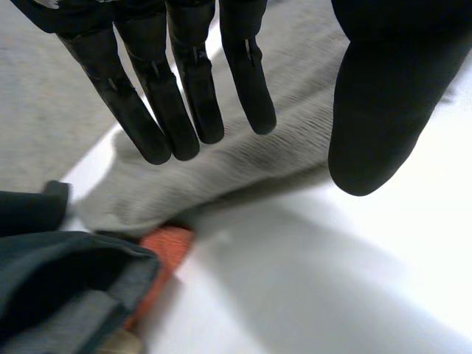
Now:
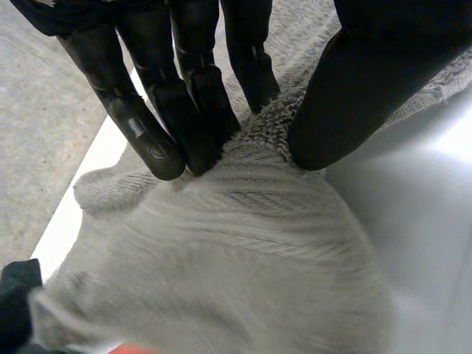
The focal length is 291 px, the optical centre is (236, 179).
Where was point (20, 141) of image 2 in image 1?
[72, 96]
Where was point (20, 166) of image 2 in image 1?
[66, 115]
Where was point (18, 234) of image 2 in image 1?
[47, 169]
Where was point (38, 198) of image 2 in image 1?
[71, 145]
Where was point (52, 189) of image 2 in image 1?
[84, 141]
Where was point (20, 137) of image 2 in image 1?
[73, 93]
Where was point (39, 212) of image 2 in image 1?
[68, 157]
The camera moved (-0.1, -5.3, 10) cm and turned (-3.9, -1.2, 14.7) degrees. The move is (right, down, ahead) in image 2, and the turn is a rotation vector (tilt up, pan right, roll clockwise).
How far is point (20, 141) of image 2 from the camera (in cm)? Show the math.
In image 1: (72, 96)
Lens distortion: small
Without the rotation = (72, 96) rotated by (3.9, 1.2, -14.7) degrees = (59, 120)
Shift in x = 59 - 20 = 39 px
Pixels from centre = 59 - 236 = -177 px
Depth = (focal length × move right - pixels from centre × move ahead) / shift = (291 × (-0.1) - (-177) × 10) / 39 = (-29.1 - (-1770)) / 39 = 1740.9 / 39 = 44.6 cm
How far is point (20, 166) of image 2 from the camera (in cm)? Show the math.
In image 1: (66, 115)
Lens distortion: small
Without the rotation = (66, 115) rotated by (3.9, 1.2, -14.7) degrees = (59, 140)
Shift in x = 59 - 20 = 39 px
Pixels from centre = 59 - 236 = -177 px
Depth = (focal length × move right - pixels from centre × move ahead) / shift = (291 × (-0.1) - (-177) × 10) / 39 = (-29.1 - (-1770)) / 39 = 1740.9 / 39 = 44.6 cm
